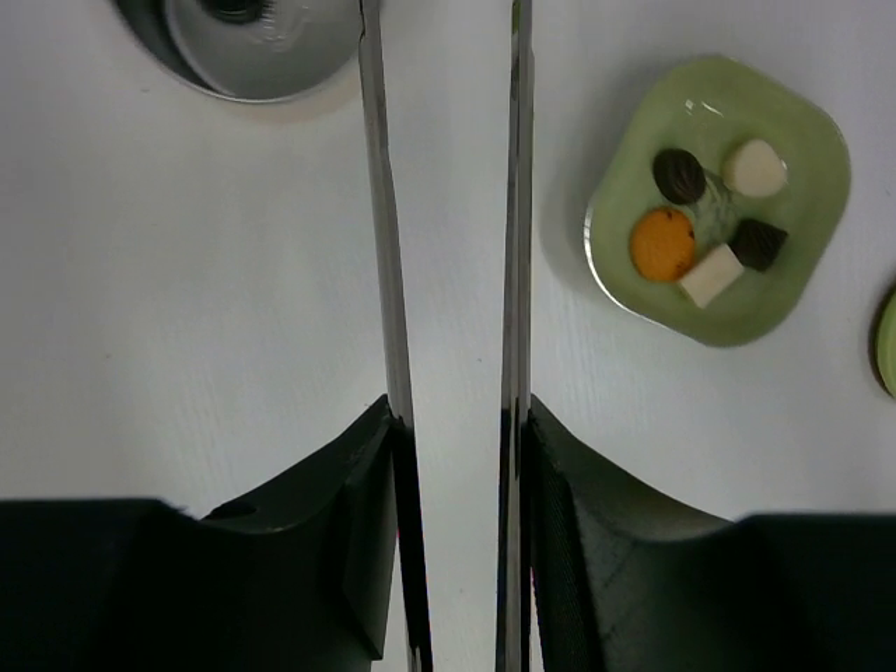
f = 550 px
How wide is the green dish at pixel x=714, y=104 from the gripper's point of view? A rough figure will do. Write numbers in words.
Thirteen centimetres
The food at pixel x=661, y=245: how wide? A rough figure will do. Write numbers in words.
Four centimetres
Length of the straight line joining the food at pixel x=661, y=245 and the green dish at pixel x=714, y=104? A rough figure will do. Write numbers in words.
Eight centimetres
